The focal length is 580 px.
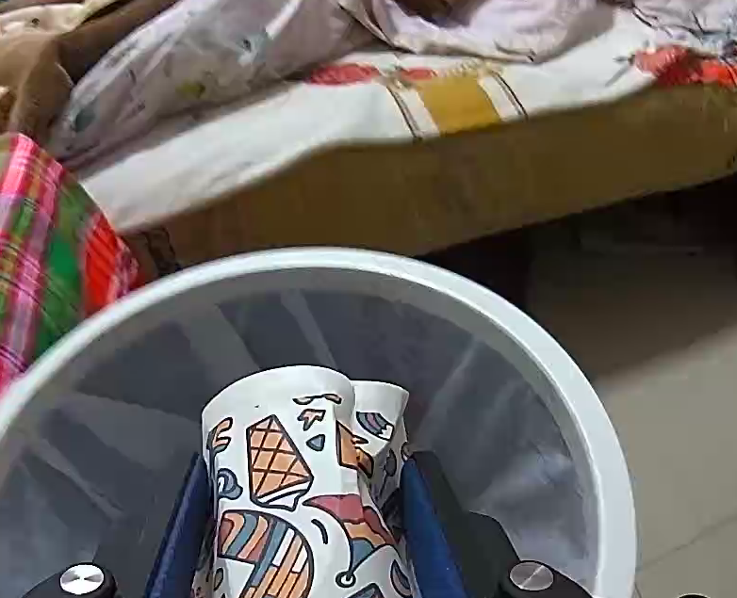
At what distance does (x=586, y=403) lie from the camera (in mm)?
178

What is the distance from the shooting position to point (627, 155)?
2.191 ft

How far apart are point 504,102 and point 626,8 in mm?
448

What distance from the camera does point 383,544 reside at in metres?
0.10

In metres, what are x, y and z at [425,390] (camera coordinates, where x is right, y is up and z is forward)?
(0.026, -0.041, 0.260)

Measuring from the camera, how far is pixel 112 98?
589mm

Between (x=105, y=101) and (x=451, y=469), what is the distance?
55.6 centimetres

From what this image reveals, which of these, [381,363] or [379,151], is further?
[379,151]

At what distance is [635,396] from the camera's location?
757mm

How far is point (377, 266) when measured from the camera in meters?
0.24

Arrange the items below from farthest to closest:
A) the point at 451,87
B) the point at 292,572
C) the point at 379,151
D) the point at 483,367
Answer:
the point at 451,87
the point at 379,151
the point at 483,367
the point at 292,572

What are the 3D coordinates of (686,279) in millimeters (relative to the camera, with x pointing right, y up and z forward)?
(561, 40, 912)

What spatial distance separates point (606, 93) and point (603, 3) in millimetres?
321

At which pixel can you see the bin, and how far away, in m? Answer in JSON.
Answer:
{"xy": [585, 417], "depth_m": 0.174}

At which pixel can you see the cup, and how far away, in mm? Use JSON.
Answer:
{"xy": [302, 577], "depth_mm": 87}

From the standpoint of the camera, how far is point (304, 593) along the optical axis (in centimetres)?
8.5

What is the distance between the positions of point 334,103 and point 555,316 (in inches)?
18.87

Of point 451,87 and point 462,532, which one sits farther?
point 451,87

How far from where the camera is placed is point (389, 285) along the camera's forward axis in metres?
0.24
